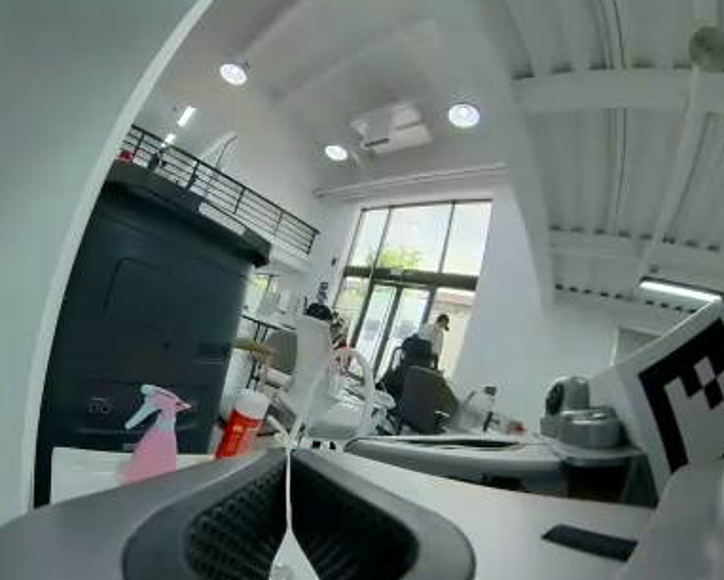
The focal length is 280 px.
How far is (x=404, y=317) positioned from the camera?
5891mm

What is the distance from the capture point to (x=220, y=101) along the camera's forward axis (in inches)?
184.63

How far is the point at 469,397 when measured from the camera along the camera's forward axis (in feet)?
14.164

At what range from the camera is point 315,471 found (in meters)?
0.085

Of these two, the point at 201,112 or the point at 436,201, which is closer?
the point at 201,112

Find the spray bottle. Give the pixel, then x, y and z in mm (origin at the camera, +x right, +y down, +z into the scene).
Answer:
(152,436), at (-319, 233, 333)

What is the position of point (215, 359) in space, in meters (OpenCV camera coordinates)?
(-0.382, 0.183, 0.670)

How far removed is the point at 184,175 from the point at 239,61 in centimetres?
237.9

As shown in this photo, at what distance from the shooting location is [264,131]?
5549 millimetres

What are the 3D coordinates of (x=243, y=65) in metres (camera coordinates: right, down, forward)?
(-1.842, -4.098, 4.156)

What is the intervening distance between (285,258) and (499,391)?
509.0cm

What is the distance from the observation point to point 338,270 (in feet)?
21.661

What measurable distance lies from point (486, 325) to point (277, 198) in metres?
4.925

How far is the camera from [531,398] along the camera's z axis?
13.226ft

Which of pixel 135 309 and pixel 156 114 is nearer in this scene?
pixel 135 309

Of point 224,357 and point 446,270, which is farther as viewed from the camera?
point 446,270

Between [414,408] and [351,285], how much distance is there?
4.828 meters

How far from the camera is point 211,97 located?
14.890ft
